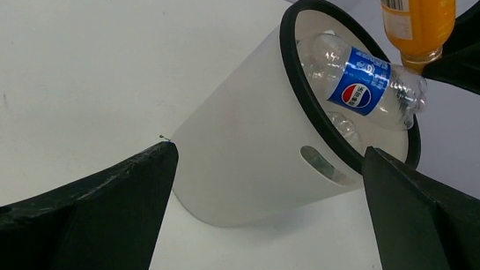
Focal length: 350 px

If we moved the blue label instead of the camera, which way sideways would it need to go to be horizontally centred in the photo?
left

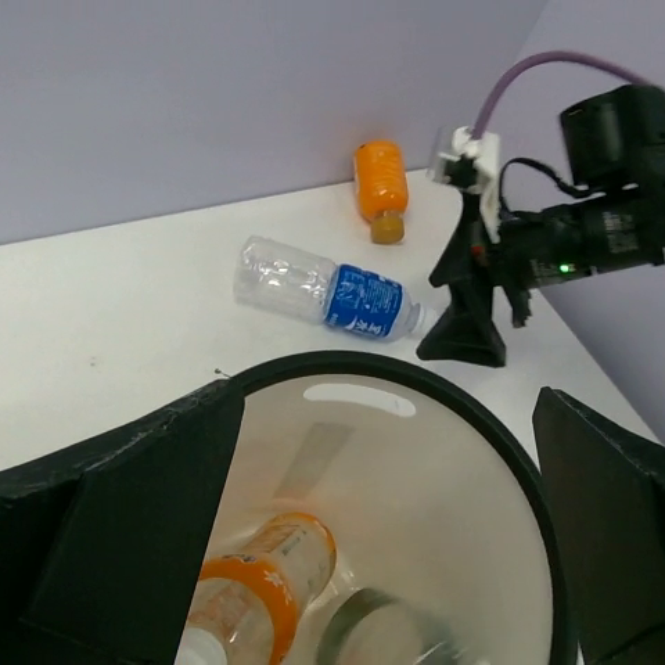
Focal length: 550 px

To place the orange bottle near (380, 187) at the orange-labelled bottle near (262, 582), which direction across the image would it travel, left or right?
left

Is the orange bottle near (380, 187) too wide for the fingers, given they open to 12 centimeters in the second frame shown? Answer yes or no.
No.

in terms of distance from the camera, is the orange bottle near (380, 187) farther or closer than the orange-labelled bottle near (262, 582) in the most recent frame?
farther

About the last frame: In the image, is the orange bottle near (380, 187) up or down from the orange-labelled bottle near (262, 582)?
up

